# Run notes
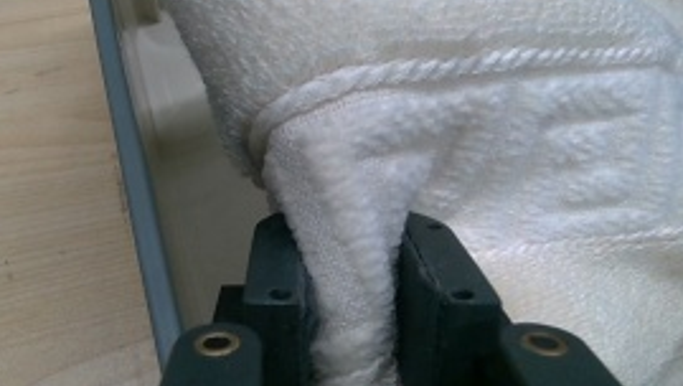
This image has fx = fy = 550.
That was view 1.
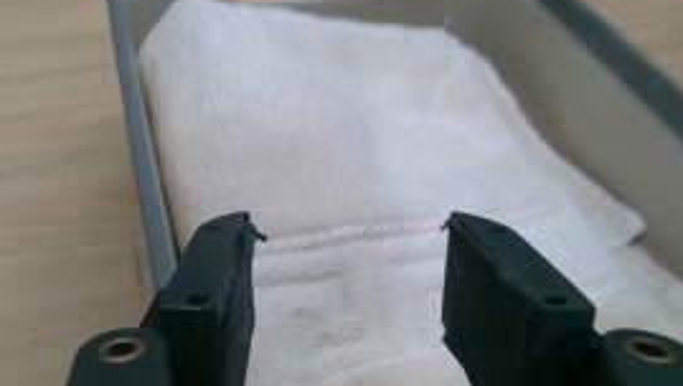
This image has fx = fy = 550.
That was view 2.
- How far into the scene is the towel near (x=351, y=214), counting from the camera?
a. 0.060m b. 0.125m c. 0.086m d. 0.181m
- d
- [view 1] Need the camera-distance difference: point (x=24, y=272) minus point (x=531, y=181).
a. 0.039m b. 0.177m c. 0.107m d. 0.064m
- d
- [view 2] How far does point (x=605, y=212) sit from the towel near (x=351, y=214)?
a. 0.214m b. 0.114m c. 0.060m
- b
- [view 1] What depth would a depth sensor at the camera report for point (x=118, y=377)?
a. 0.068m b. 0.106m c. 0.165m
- c
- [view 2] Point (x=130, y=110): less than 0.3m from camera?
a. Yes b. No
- a
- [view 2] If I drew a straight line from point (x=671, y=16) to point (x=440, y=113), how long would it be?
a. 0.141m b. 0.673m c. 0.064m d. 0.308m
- d
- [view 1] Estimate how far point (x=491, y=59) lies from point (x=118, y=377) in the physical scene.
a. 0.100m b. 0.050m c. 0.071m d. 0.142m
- d
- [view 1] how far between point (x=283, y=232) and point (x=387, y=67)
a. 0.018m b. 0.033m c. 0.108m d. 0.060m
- b
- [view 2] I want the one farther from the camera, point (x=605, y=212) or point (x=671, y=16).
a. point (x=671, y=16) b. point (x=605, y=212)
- a
